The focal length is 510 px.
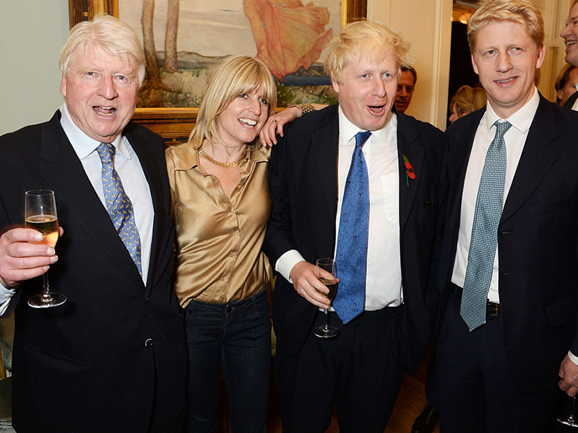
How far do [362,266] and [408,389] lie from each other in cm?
193

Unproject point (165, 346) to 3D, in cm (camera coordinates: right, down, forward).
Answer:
(-44, 46, 180)

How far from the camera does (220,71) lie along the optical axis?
209 cm

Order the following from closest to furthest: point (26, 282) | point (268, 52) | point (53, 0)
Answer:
point (26, 282) < point (53, 0) < point (268, 52)

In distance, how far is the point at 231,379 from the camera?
2236mm

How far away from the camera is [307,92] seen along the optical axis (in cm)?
377

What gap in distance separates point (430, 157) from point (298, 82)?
189 centimetres

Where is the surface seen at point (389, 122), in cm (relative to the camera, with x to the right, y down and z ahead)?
(41, -39, 207)

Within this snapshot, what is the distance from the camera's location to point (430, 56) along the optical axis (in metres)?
4.55

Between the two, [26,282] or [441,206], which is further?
[441,206]

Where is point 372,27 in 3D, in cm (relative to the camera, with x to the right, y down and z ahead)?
(32, -73, 193)

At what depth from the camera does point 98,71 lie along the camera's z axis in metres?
1.66

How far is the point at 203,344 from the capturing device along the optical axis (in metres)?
2.08

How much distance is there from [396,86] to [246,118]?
62 centimetres

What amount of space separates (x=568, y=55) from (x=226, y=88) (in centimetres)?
224

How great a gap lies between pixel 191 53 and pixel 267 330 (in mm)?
1836

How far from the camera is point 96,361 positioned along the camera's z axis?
1.65m

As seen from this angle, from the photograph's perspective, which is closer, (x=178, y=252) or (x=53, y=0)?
(x=178, y=252)

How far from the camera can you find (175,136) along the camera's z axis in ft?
10.5

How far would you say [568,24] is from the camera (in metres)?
3.03

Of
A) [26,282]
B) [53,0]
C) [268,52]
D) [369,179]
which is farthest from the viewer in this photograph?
[268,52]

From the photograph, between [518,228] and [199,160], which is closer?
[518,228]

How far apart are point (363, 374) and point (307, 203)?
719mm
